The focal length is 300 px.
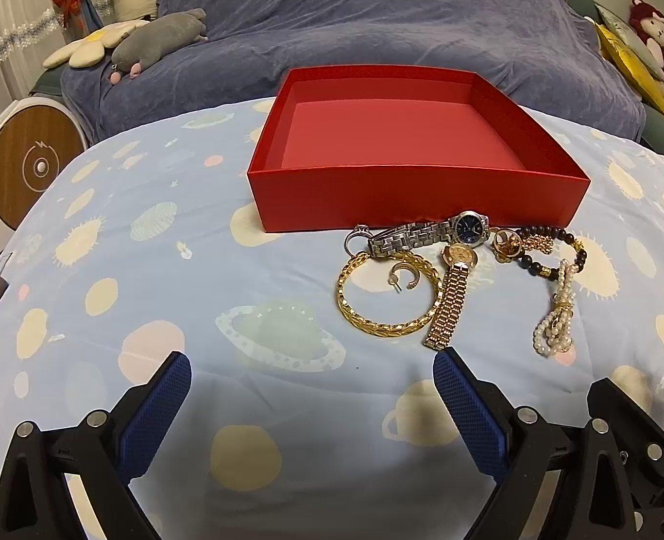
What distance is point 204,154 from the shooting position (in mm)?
282

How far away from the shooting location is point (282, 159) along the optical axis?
254mm

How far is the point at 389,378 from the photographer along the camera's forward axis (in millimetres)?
137

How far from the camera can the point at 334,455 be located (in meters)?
0.115

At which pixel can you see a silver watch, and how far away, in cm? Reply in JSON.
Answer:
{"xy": [429, 234], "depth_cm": 18.7}

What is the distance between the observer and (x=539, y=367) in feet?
0.426

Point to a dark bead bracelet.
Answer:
[551,267]

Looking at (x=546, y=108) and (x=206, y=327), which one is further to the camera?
(x=546, y=108)

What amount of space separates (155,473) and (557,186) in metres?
0.299

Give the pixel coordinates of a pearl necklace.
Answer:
(555, 328)

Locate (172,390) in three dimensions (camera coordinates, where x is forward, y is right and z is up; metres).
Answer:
(0.090, -0.056, -0.043)

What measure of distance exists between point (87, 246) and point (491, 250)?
13.24 inches

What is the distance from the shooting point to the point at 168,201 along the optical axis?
0.778ft

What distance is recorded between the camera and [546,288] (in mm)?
160

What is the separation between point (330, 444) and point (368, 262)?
10.6 centimetres

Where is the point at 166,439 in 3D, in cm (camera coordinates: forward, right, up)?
(11.7, -8.2, -8.6)

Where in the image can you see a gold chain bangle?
(385, 328)

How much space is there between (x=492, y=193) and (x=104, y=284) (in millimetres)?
286

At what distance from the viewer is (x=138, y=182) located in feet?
0.873

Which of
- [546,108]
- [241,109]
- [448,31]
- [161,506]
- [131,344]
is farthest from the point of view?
[448,31]

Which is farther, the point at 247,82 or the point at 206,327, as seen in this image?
the point at 247,82

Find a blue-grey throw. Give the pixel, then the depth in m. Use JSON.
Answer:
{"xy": [361, 31], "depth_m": 0.685}

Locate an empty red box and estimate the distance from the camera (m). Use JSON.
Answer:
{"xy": [415, 201], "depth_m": 0.182}
